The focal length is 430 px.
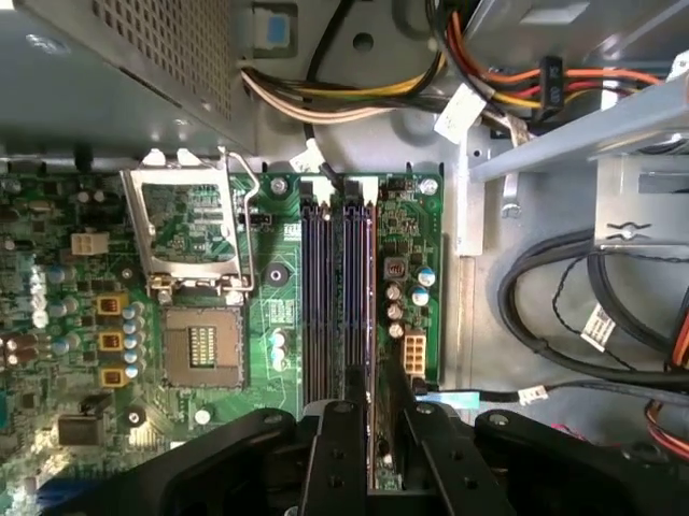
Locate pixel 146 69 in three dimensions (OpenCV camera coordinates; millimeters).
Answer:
(-48, -47, 101)

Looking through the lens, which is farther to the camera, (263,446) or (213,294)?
(213,294)

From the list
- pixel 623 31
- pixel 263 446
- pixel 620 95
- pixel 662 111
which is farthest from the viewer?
pixel 620 95

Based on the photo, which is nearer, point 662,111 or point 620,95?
point 662,111

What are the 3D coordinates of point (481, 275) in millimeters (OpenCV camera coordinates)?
(72, 7, 223)

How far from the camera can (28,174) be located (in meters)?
0.209

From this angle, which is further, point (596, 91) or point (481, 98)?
point (596, 91)

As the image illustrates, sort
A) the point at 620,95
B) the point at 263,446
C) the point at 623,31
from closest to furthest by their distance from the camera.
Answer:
the point at 263,446 → the point at 623,31 → the point at 620,95

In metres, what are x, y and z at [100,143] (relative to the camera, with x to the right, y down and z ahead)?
(-0.102, -0.050, 0.176)

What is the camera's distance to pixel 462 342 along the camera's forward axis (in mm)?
226

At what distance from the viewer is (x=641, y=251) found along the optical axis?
166 millimetres

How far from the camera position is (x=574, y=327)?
0.737 ft

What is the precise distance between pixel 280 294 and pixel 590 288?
0.162 meters

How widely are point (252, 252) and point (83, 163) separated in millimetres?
101

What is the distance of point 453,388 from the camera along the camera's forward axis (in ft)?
0.739

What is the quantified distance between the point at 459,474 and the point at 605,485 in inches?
1.14

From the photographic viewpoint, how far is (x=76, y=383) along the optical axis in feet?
0.716

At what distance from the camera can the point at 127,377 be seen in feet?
0.700

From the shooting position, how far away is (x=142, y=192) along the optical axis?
191 mm

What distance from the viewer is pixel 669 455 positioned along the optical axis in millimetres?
203

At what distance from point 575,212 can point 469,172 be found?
0.064 m

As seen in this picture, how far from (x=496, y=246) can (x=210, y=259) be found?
146 millimetres

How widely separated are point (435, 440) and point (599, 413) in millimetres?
176
